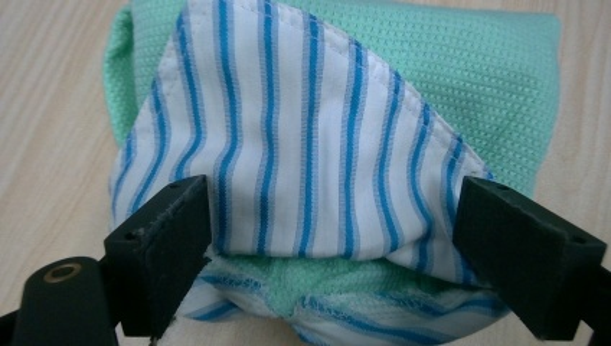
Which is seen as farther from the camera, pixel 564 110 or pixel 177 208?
pixel 564 110

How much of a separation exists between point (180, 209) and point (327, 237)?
4.1cm

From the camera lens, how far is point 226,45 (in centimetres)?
8.7

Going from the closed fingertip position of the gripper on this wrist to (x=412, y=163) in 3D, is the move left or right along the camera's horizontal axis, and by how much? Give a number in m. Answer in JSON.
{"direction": "right", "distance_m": 0.021}

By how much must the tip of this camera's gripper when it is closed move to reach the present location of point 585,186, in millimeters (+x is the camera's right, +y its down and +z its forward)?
(103, -2, 11)

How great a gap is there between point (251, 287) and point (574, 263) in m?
0.078

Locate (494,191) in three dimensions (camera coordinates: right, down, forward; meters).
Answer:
(0.046, 0.004, 0.076)

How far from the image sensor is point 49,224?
0.413 ft

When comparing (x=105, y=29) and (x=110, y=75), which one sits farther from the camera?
(x=105, y=29)

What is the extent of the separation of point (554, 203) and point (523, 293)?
0.250 feet

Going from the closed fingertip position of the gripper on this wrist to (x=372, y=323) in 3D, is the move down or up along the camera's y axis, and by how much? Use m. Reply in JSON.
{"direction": "down", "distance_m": 0.035}

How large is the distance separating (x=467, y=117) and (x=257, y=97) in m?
0.068

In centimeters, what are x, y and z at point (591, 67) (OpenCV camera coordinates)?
(12.5, -4.6, 13.5)

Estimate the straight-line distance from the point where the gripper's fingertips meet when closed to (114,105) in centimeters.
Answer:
8.6

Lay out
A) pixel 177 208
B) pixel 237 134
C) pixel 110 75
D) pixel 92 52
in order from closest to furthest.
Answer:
pixel 177 208, pixel 237 134, pixel 110 75, pixel 92 52

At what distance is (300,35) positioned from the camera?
84mm

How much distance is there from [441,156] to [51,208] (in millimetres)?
149

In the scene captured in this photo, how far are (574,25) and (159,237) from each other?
0.187 meters

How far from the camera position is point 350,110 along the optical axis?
0.289 feet

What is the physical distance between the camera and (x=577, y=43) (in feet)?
0.453

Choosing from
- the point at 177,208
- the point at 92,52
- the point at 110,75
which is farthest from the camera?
the point at 92,52

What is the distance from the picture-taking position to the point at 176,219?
0.071m

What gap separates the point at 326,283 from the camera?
0.305ft

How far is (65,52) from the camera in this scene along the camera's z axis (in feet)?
0.467

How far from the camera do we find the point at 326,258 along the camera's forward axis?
0.311 ft

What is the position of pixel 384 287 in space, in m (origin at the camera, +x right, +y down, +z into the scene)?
(0.023, 0.034, 0.093)
